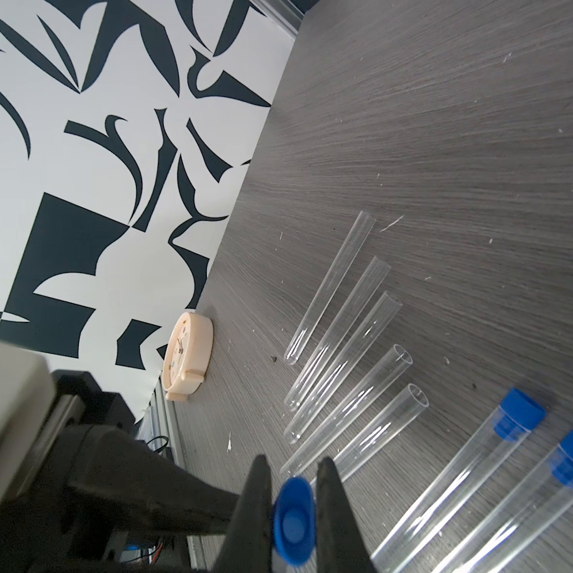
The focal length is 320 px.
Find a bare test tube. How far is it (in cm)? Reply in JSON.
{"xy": [365, 221], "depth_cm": 29.1}
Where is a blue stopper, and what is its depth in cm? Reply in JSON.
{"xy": [294, 506], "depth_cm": 7.2}
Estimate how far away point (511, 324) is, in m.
0.17
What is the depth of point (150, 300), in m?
0.66
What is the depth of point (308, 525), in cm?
6.8
